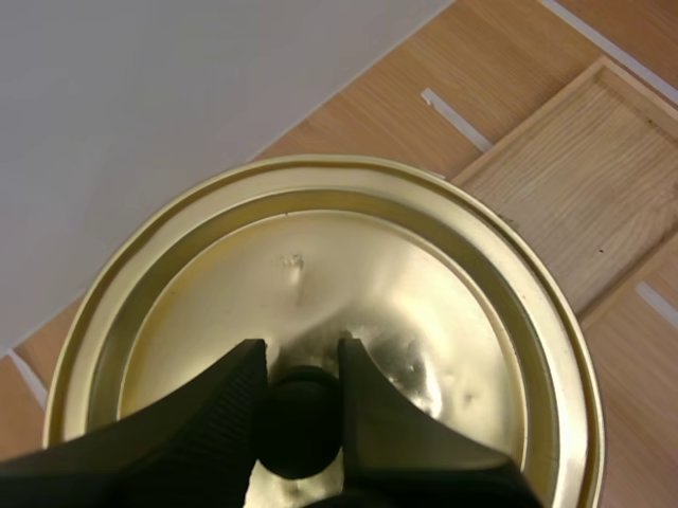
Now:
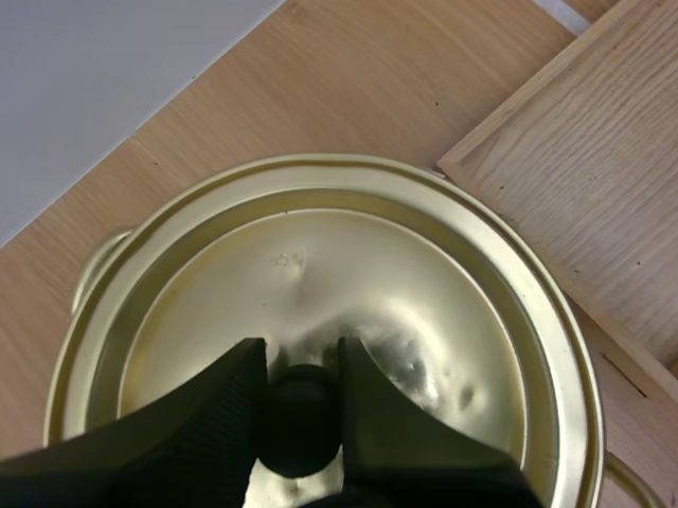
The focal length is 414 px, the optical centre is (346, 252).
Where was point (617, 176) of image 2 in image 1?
hidden
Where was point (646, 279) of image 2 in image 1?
hidden
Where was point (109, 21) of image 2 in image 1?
hidden
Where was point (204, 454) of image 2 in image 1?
on the gripper
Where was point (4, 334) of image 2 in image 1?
hidden
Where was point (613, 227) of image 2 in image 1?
hidden
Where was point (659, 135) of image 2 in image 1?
[590, 292]
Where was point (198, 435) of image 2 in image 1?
on the gripper
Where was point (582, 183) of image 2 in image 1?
hidden
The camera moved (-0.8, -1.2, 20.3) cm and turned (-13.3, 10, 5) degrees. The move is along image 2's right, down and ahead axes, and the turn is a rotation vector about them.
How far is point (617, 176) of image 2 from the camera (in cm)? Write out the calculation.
Match in image 1: hidden, so can't triangulate
Depth ≈ 21.9 cm
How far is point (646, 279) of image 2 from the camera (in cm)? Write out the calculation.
Match in image 1: hidden, so can't triangulate
Depth ≈ 21.0 cm
